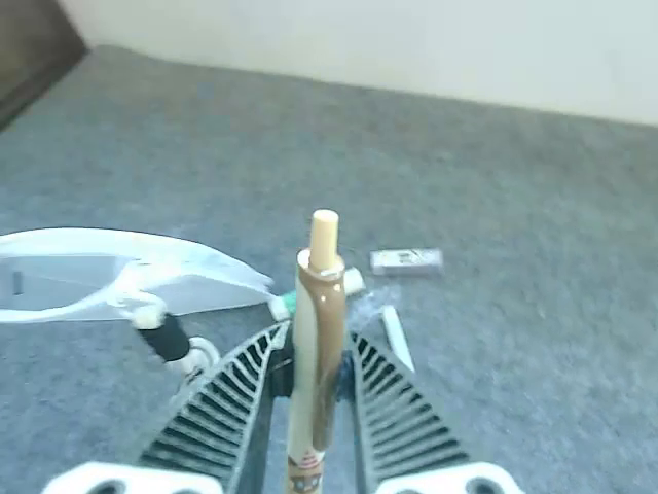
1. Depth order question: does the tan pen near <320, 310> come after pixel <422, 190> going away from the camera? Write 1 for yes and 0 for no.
0
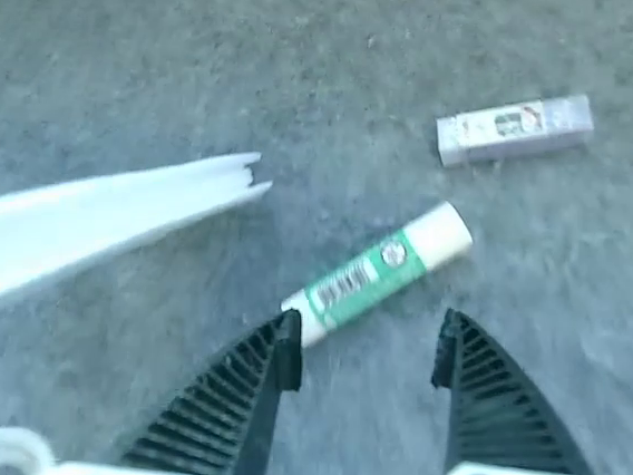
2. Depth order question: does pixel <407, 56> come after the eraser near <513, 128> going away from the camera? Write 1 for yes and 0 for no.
1
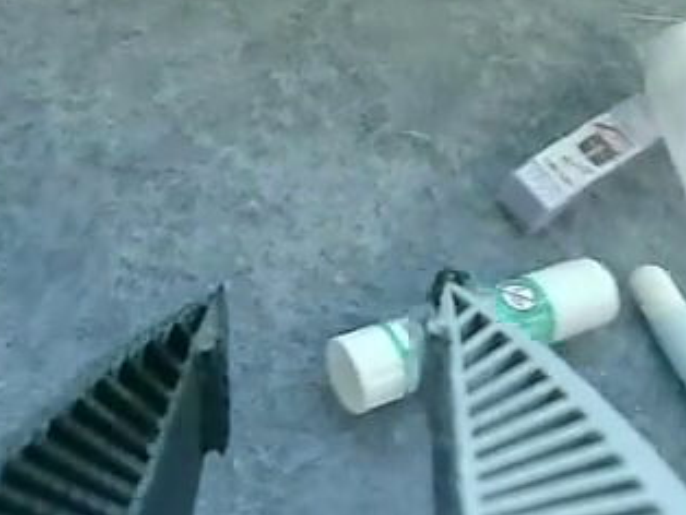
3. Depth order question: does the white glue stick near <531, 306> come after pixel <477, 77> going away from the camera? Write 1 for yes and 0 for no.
0
